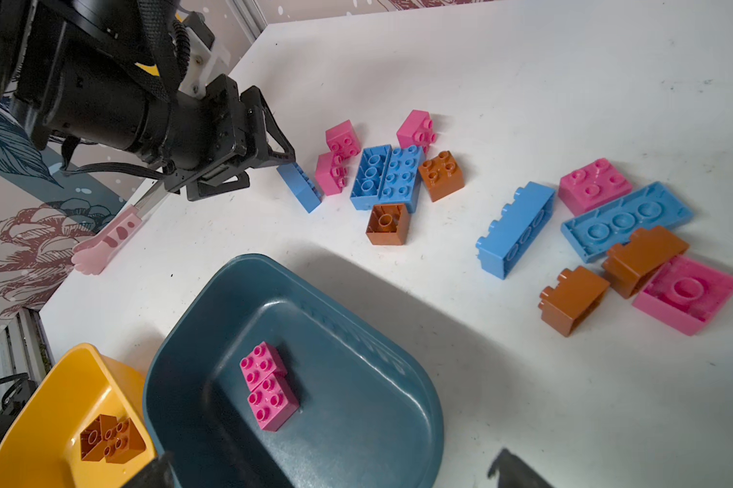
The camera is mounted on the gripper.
Is the light blue brick at (374, 158) the wrong answer to 'which is more to the left in this image, the light blue brick at (374, 158) or the pink brick at (687, 291)?'
A. yes
B. no
B

In the OpenGL convention, where the camera looks down the negative z axis, which object has the more negative z value, the light blue brick at (374, 158) or the pink brick at (687, 291)?
A. the light blue brick
B. the pink brick
A

For a viewer looking at a mirror reflection of this photo, which item sits on the left-hand side, the light blue brick at (374, 158) or the pink brick at (687, 291)?
A. the pink brick
B. the light blue brick
A

